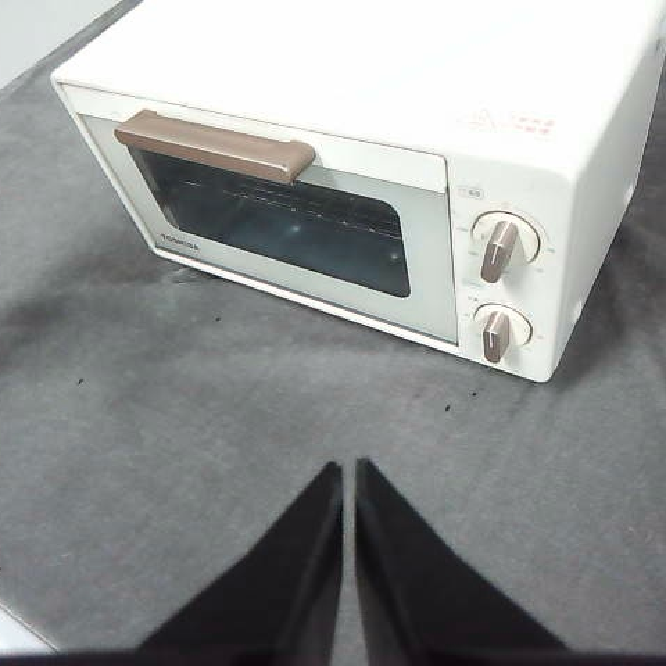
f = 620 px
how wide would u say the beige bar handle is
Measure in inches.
0.9
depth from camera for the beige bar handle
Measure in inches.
14.3
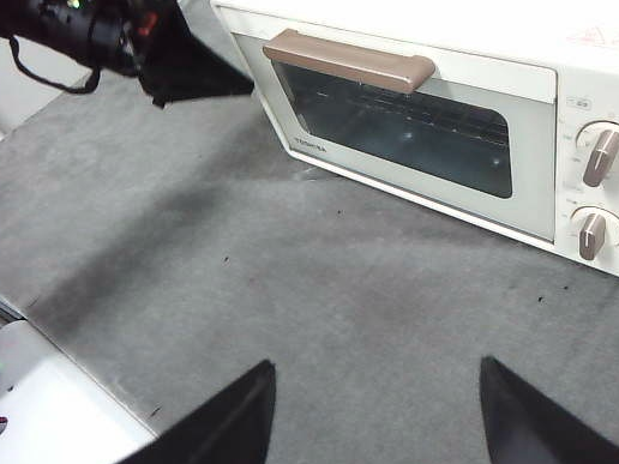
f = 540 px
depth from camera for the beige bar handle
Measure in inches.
13.5
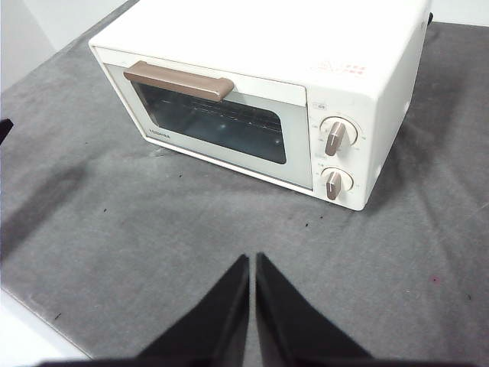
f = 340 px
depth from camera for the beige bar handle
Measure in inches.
13.8
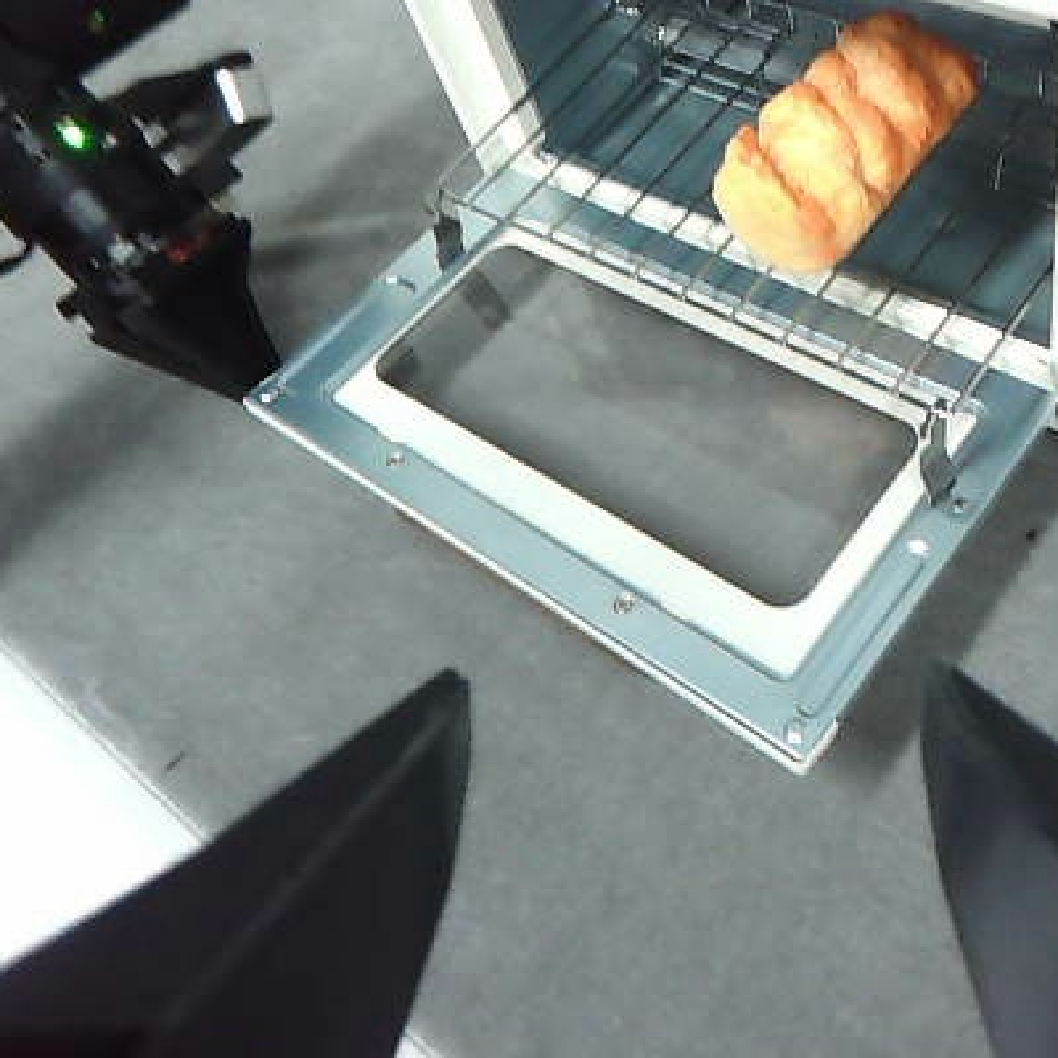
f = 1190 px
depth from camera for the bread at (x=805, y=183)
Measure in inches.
16.1
